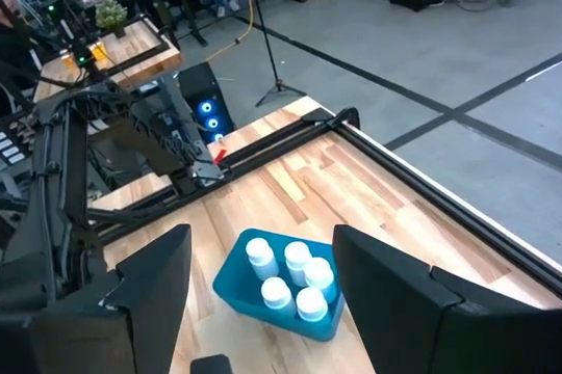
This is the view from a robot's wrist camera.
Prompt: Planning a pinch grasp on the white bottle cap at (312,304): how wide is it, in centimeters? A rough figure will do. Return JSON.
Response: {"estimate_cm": 4}

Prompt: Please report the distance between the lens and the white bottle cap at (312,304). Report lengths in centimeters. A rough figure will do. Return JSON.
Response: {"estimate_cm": 44}

